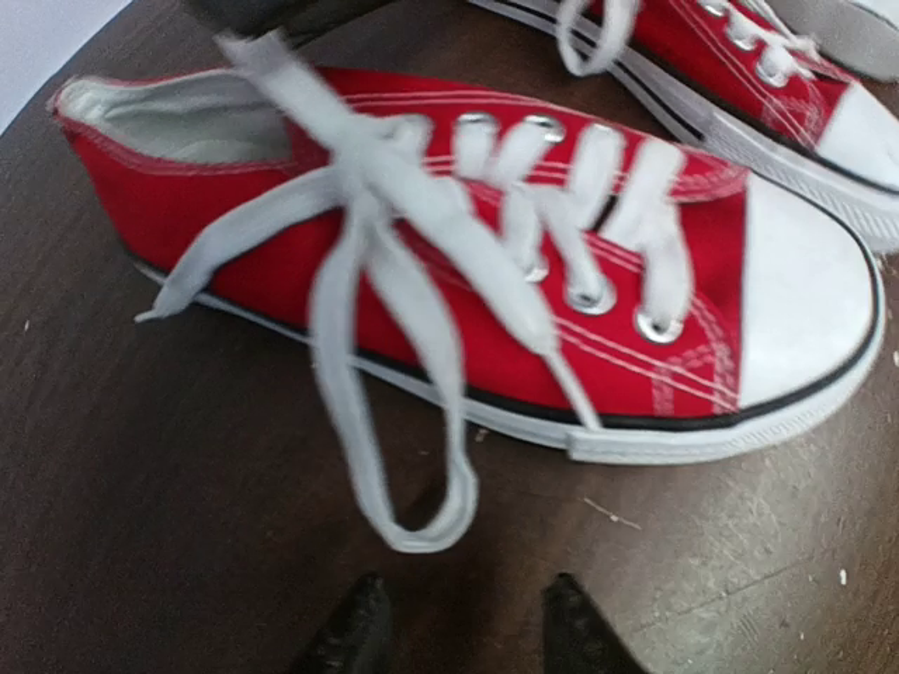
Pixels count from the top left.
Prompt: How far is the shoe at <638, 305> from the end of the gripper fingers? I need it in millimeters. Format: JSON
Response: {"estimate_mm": 73}

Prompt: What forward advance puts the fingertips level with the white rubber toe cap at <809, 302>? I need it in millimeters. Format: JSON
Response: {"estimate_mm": 24}

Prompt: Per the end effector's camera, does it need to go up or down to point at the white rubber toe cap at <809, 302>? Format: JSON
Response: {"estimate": "up"}

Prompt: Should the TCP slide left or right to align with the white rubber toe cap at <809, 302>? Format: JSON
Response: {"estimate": "right"}

